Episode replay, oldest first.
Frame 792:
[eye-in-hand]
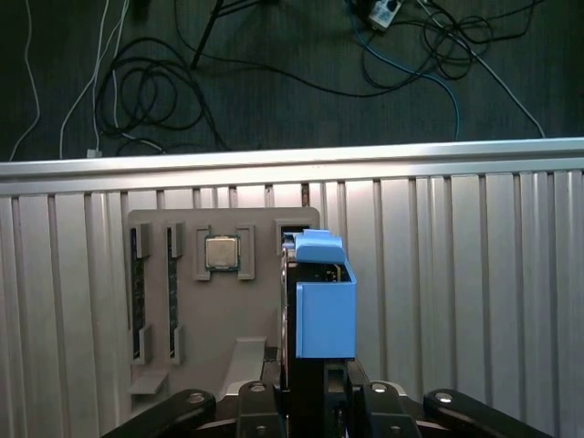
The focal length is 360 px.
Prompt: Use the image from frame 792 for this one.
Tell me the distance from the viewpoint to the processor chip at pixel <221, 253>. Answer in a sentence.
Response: The camera is separated from the processor chip at pixel <221, 253> by 38 centimetres.

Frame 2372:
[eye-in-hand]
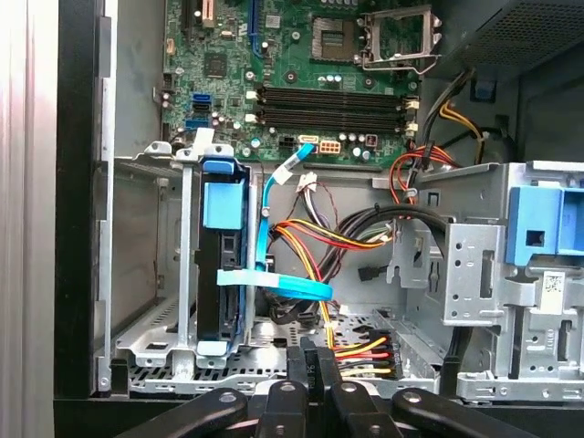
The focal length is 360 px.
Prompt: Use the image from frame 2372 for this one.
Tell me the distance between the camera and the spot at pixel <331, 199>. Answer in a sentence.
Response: The scene depth at the spot at pixel <331, 199> is 36 centimetres.

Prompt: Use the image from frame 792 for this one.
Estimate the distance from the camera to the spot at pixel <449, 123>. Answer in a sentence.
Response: The spot at pixel <449, 123> appears at a camera distance of 125 centimetres.

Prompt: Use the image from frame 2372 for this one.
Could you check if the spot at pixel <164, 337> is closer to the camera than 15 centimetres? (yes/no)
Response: no

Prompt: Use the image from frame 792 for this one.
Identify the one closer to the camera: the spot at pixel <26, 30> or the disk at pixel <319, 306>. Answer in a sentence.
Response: Weighing the spot at pixel <26, 30> against the disk at pixel <319, 306> for camera distance, the nearer is the disk at pixel <319, 306>.

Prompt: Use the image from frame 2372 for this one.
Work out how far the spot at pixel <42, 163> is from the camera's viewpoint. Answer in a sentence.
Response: From the lens, the spot at pixel <42, 163> is about 36 centimetres away.

